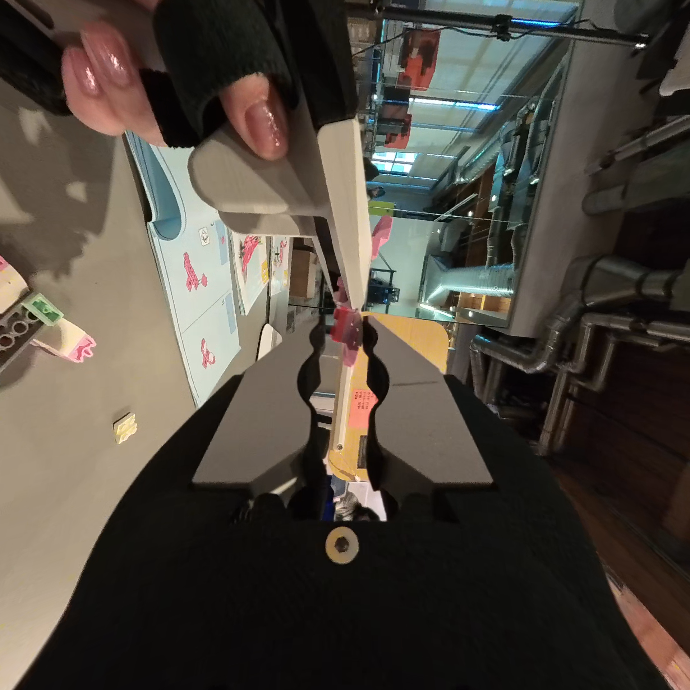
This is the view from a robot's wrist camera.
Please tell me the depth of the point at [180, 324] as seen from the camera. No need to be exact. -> About 0.3 m.
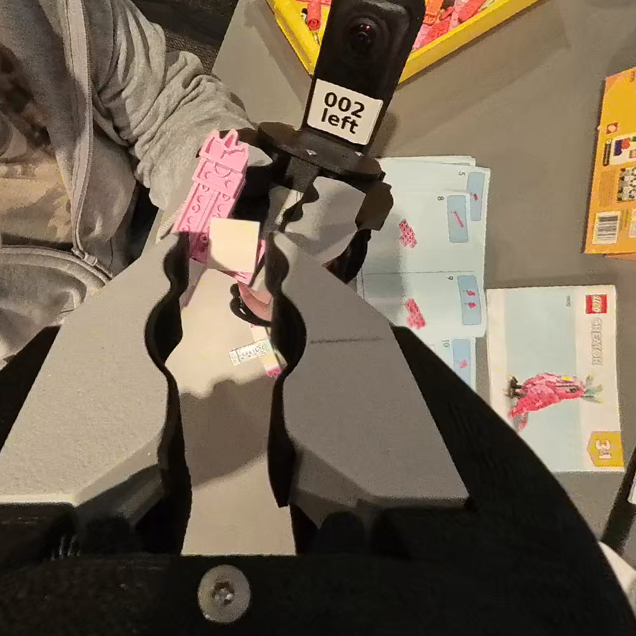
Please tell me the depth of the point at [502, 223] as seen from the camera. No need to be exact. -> About 0.5 m.
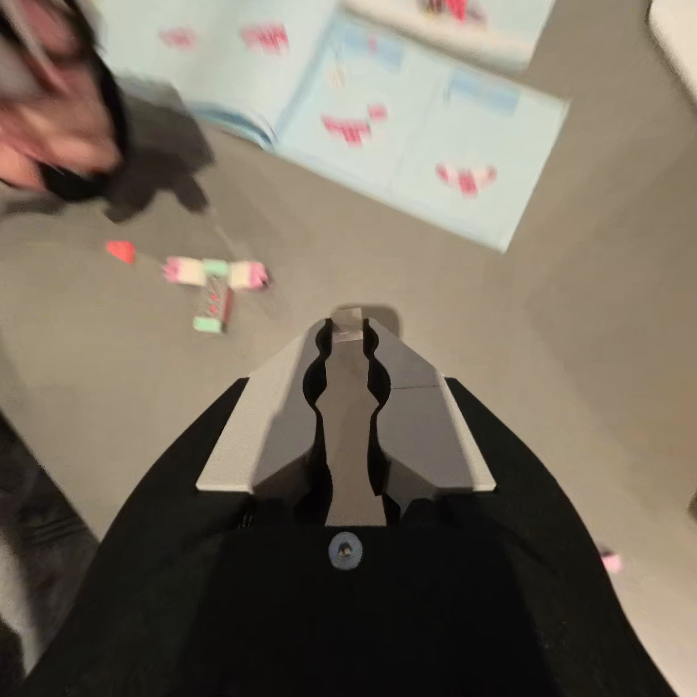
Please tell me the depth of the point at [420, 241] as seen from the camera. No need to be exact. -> About 0.2 m.
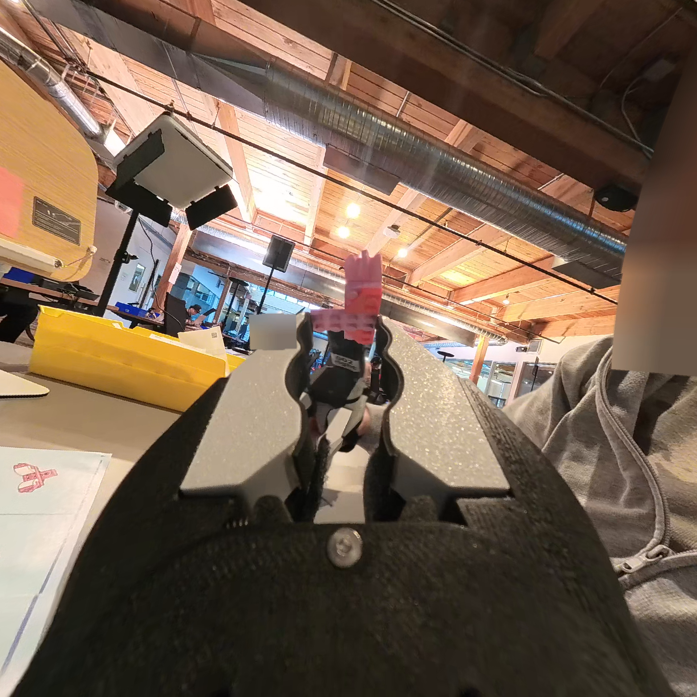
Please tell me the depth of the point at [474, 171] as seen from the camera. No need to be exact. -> About 2.5 m.
